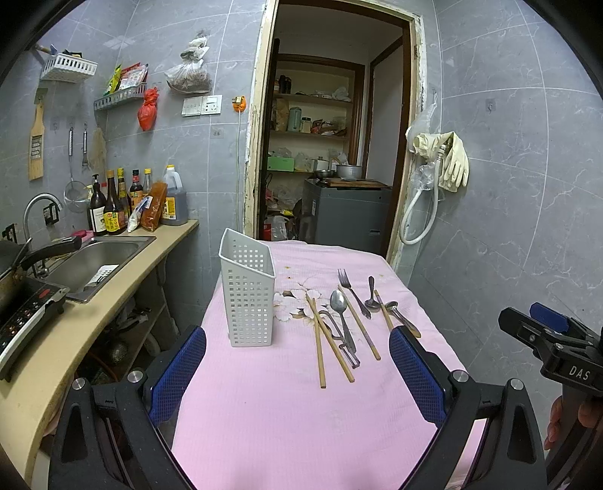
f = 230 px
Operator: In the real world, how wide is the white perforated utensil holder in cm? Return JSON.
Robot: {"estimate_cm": 7.1}
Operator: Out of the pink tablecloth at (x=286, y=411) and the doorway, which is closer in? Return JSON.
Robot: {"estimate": "pink tablecloth"}
